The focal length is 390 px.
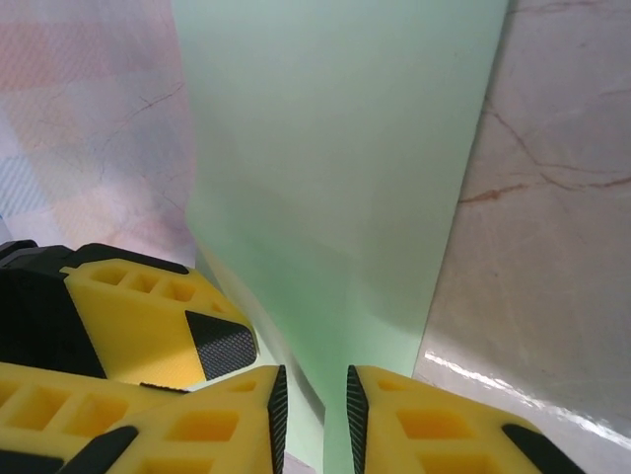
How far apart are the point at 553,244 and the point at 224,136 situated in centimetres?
9.6

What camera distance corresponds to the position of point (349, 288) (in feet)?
0.373

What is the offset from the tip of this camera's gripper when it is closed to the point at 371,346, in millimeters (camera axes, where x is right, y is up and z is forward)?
(17, 2, 25)

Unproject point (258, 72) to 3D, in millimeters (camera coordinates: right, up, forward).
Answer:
(-14, 44, 102)

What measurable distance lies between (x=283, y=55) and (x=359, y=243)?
1.99 inches

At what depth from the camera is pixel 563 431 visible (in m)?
0.086

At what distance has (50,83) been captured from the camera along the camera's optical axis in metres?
0.205

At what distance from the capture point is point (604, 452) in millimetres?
81

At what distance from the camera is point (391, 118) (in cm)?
8.2

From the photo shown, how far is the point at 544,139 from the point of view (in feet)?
0.212

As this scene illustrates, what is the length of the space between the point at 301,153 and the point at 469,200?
46 millimetres

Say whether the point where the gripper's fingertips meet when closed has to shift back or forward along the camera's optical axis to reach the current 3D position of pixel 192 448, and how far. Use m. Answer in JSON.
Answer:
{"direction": "back", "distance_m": 0.035}

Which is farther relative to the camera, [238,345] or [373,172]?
[238,345]

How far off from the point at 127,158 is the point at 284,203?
10.3 centimetres

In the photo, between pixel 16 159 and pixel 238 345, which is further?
pixel 16 159

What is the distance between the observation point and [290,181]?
0.111 meters

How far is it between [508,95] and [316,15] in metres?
0.044

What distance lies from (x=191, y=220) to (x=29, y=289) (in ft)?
0.202

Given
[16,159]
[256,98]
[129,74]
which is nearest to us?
[256,98]

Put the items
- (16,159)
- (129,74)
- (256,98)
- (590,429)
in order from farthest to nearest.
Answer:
(16,159) > (129,74) > (256,98) > (590,429)

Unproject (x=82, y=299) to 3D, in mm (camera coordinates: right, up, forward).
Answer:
(-72, -19, 121)

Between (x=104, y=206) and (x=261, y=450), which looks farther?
(x=104, y=206)

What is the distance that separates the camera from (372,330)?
0.376 ft

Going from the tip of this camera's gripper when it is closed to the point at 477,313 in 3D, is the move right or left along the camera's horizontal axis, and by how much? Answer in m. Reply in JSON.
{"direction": "right", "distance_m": 0.036}

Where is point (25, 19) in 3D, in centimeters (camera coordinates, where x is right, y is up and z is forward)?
(-14.2, 10.9, 19.1)

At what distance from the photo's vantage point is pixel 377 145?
8.7 centimetres

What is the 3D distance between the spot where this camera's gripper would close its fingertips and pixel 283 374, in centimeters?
1.0
